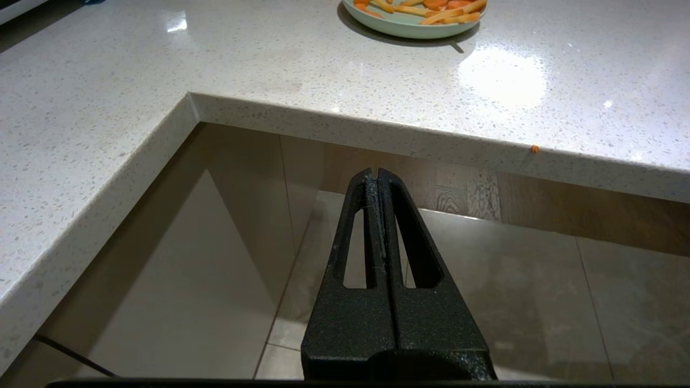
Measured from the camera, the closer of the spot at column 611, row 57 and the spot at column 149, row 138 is the spot at column 149, row 138.
